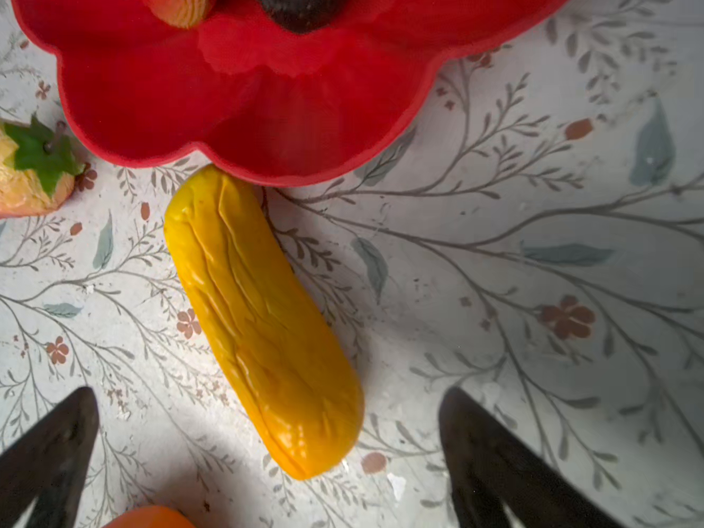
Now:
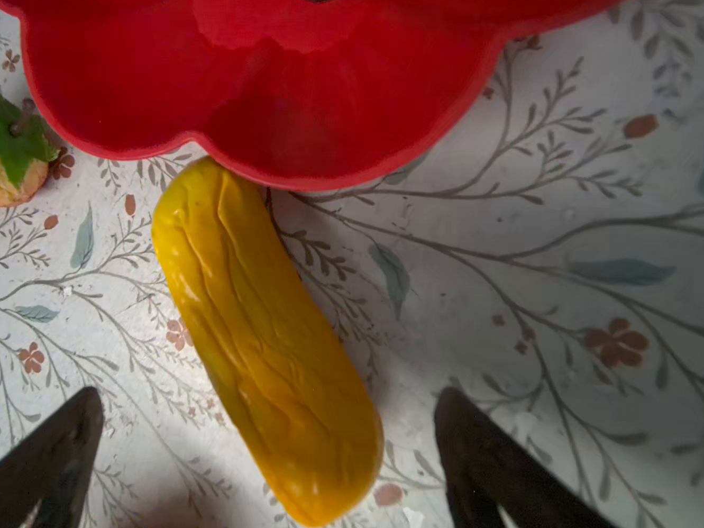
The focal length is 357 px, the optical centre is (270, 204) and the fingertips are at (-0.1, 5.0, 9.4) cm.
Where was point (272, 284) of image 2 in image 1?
[264, 270]
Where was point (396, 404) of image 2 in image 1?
[379, 380]
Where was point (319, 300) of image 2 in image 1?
[310, 289]
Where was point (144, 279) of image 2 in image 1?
[157, 276]
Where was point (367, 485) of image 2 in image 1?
[350, 443]
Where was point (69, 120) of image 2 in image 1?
[96, 136]
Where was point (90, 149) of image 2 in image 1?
[113, 160]
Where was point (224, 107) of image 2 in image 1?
[224, 122]
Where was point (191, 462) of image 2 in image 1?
[198, 440]
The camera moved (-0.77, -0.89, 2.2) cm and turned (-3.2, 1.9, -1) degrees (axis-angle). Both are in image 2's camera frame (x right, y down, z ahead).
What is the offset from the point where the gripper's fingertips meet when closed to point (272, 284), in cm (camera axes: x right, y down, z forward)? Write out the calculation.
In image 1: (264, 270)
Lens distortion: small
Corrected for the turn = (264, 270) rotated by (3.2, -1.9, 1) degrees = (251, 249)
Parallax in y = 249 − 284 = -35 px
Pixels from centre = 249 − 204 = 45 px
Depth = (focal length × move down − pixels from centre × move ahead) / parallax = (357 × (-0.89) − 45 × 2.2) / (-35) = (-317.73 − 99) / (-35) = -416.73 / (-35) = 11.9 cm
Right of the camera ≈ 0.1 cm
Down from the camera ≈ 2.5 cm
Offset = (right, down, depth) − fingertips = (0.1, 2.5, 11.9) − (-0.1, 5.0, 9.4) = (0.2, -2.5, 2.5) cm
Would closing now pinch that exact spot? no
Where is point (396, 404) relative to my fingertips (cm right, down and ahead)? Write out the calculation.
In image 1: (379, 380)
Lens distortion: small
Corrected for the turn = (379, 380) rotated by (3.2, -1.9, 1) degrees = (361, 356)
Parallax in y = 356 − 404 = -48 px
Pixels from centre = 356 − 204 = 152 px
Depth = (focal length × move down − pixels from centre × move ahead) / parallax = (357 × (-0.89) − 152 × 2.2) / (-48) = (-317.73 − 334.4) / (-48) = -652.13 / (-48) = 13.6 cm
Right of the camera ≈ 4.8 cm
Down from the camera ≈ 7.2 cm
Offset = (right, down, depth) − fingertips = (4.8, 7.2, 13.6) − (-0.1, 5.0, 9.4) = (4.9, 2.2, 4.2) cm
Would closing now pinch that exact spot? no
